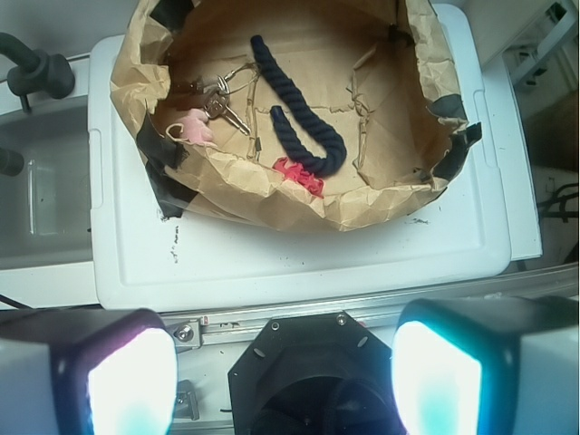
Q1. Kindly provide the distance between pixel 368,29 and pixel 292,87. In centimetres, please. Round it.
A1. 9cm

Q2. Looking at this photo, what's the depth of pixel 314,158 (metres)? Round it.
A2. 0.26m

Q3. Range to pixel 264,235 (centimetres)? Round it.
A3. 27cm

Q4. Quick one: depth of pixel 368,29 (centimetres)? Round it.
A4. 27cm

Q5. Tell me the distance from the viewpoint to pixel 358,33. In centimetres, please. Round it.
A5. 27cm

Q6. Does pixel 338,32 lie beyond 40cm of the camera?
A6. no

